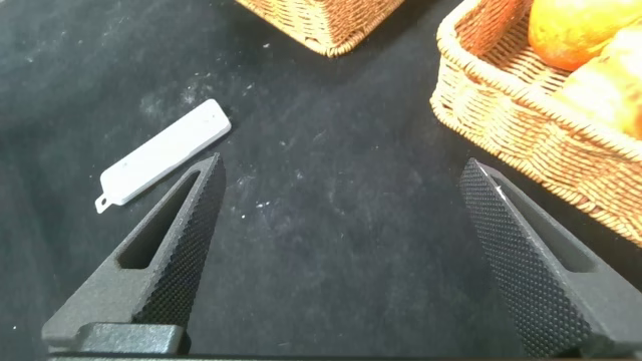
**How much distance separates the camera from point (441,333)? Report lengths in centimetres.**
19.3 cm

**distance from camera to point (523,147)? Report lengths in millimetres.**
203 mm

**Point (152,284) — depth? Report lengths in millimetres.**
74 mm

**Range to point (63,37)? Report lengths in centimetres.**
43.9 cm

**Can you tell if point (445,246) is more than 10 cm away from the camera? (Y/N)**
Y

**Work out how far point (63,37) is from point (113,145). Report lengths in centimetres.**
24.0 cm

